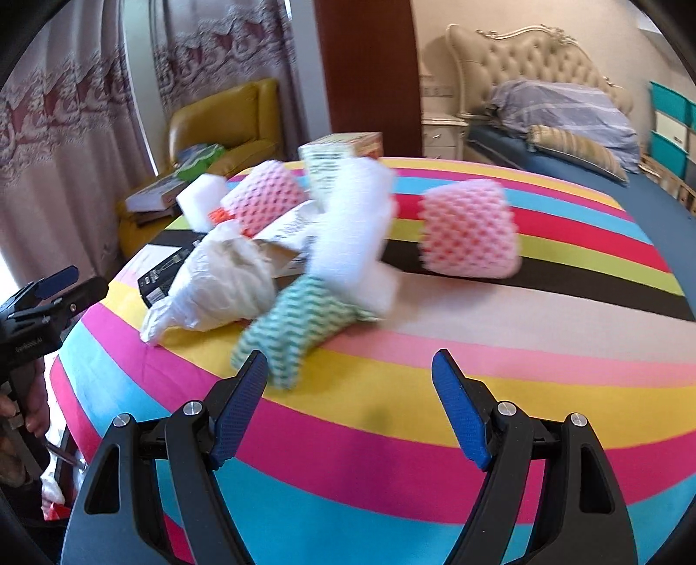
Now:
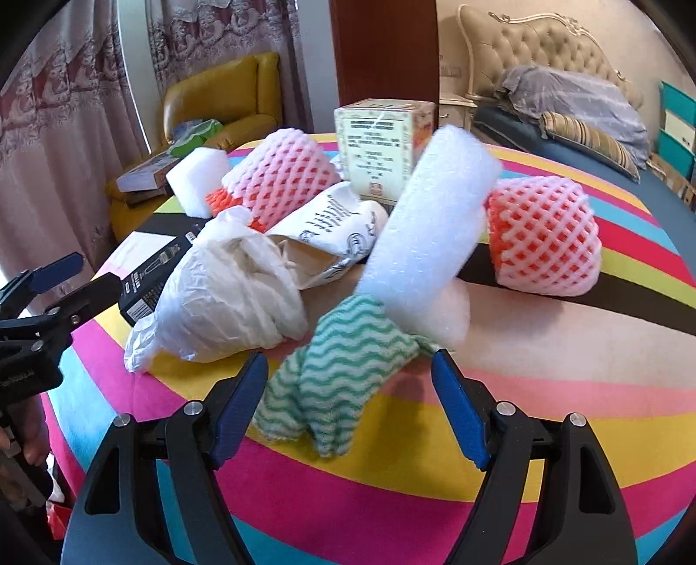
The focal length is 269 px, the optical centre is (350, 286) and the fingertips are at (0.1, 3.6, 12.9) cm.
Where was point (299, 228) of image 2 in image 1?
[272, 234]
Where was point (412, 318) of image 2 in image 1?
[342, 288]
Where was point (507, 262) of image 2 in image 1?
[430, 250]
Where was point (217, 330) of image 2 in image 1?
[213, 302]
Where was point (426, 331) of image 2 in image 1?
[357, 301]
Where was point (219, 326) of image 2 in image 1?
[214, 298]
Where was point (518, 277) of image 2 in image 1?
[439, 261]
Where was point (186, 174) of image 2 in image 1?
[192, 196]
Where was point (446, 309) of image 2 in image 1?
[373, 285]
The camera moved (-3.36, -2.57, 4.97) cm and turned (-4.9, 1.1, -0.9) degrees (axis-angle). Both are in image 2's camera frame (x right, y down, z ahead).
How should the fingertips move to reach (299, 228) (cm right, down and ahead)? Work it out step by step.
Match in image 1: (272, 234)
Lens distortion: too large to triangulate
Estimated depth ≈ 13.7 cm
Right of the camera = (x - centre x) * depth / focal length = (299 - 350) * 13.7 / 269 = -2.6 cm
Down from the camera = (y - centre y) * depth / focal length = (228 - 286) * 13.7 / 269 = -3.0 cm
From the fingertips = (right, down, depth) - fingertips = (-2.6, -3.0, 13.7) - (0.1, 3.6, 12.9) = (-2.7, -6.6, 0.8) cm
Is that point where the fingertips would close? no
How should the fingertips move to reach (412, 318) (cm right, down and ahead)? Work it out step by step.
Match in image 1: (342, 288)
Lens distortion: small
Without the rotation = (342, 288) rotated by (4.9, -1.1, 0.9) degrees = (337, 265)
Disparity in x = 337 - 412 = -75 px
Pixels from centre = 337 - 350 = -13 px
Depth = (focal length * move right - pixels from centre * move ahead) / disparity = (269 * (-3.36) - (-13) * 4.97) / (-75) = (-903.84 - (-64.61)) / (-75) = -839.23 / (-75) = 11.2 cm
Right of the camera = (x - centre x) * depth / focal length = (412 - 350) * 11.2 / 269 = 2.6 cm
Down from the camera = (y - centre y) * depth / focal length = (318 - 286) * 11.2 / 269 = 1.3 cm
From the fingertips = (right, down, depth) - fingertips = (2.6, 1.3, 11.2) - (0.1, 3.6, 12.9) = (2.5, -2.3, -1.7) cm
Is that point where the fingertips would close? no
